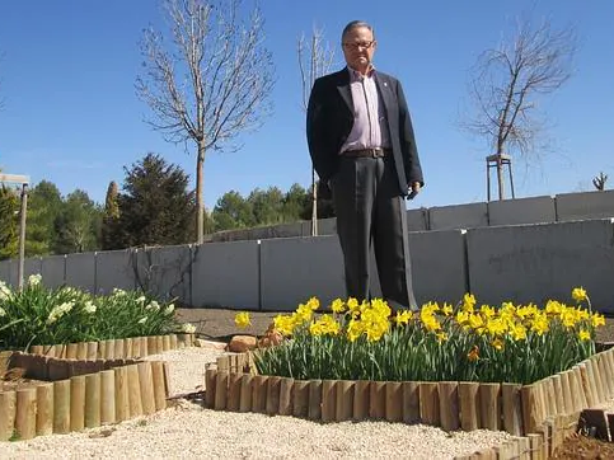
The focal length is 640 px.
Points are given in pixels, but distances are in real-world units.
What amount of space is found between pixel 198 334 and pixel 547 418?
5031 millimetres

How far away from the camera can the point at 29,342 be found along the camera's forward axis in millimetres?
5225

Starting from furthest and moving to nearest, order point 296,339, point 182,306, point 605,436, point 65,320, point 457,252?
point 182,306
point 457,252
point 65,320
point 296,339
point 605,436

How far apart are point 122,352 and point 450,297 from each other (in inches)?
198

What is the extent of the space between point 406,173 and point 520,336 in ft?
5.95

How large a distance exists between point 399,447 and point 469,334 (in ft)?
3.41

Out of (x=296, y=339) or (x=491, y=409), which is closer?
(x=491, y=409)

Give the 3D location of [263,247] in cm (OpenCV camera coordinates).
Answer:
(-80, 32, 1198)

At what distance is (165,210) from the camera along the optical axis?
29.9 metres

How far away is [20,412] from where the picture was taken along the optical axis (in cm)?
307

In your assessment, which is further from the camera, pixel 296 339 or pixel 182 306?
pixel 182 306

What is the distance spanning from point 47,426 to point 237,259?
9.40 m

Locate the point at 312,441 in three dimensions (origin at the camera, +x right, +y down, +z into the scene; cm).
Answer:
(2, 90, 273)

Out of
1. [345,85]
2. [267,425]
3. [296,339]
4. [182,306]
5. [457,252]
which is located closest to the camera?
[267,425]

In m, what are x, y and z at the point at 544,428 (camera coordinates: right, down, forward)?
(0.89, 0.74, 2.37)

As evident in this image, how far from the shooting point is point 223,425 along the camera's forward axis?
3118 millimetres

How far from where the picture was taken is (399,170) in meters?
4.55

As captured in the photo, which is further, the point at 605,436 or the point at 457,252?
the point at 457,252

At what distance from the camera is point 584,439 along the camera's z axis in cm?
247

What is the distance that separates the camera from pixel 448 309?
385 cm

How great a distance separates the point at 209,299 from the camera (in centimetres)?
1317

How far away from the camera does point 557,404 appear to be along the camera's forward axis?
9.34 feet

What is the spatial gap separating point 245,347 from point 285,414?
253 cm
